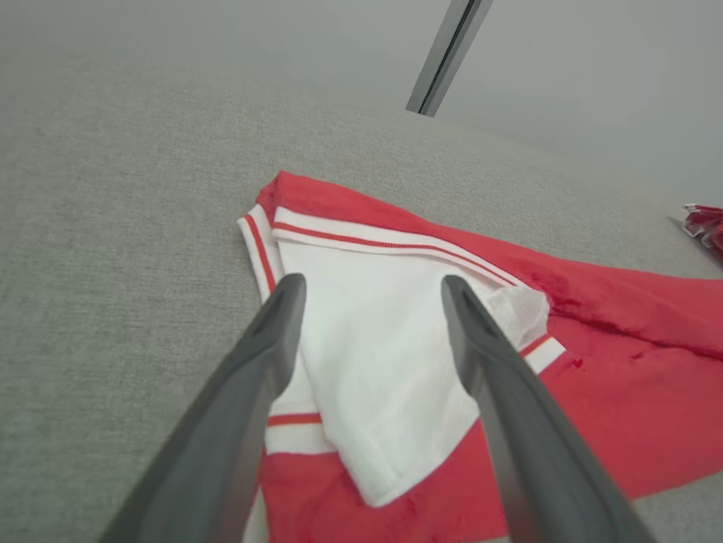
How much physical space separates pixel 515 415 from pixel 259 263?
0.14 metres

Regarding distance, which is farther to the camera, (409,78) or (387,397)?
(409,78)

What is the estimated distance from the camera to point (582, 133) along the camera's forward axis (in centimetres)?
77.4

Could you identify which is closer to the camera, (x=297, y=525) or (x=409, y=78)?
(x=297, y=525)

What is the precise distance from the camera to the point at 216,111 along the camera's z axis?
269 millimetres

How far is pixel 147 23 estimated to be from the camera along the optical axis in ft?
1.82

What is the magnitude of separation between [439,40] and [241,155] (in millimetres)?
543

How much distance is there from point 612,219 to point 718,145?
81.1 cm

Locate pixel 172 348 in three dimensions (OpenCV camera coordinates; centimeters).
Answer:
(-7.6, 3.1, 15.2)

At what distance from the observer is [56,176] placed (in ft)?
0.62

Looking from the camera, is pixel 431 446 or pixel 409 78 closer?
pixel 431 446

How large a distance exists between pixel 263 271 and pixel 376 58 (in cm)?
58.6

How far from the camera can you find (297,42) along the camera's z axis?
0.59 m

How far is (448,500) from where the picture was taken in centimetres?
14.1

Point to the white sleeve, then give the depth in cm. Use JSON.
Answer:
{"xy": [387, 354], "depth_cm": 16.4}

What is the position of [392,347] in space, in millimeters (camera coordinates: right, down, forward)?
(14, 34, 167)

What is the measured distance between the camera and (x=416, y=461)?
13.8cm

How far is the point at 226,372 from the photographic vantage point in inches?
2.88
